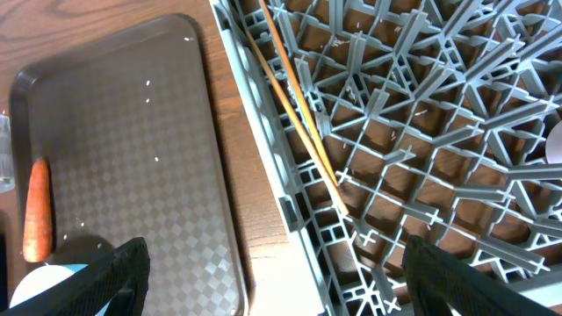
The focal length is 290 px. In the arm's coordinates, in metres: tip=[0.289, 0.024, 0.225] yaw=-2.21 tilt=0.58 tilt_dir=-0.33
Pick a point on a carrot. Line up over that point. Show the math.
Carrot: at (38, 226)
Going straight down, the gripper lands at: (319, 213)
Gap right in the picture ≈ -0.364 m
Gap up in the picture ≈ -0.024 m
Picture right, in the arm's axes = (cos(yaw), sin(yaw)) = (cos(-2.21), sin(-2.21)) = (-0.597, -0.803)
Picture up, in the arm's axes = (-sin(yaw), cos(yaw)) = (0.803, -0.597)
Move = gap right × picture right + gap up × picture up = -0.364 × (-0.597, -0.803) + (-0.024) × (0.803, -0.597) = (0.198, 0.307) m
Target = tip + move = (0.289, 0.024) + (0.198, 0.307) = (0.487, 0.331) m
Distance to move = √(0.198² + 0.307²) = 0.365 m
Lined up already (within 0.02 m)? 0.365 ≥ 0.02, so no
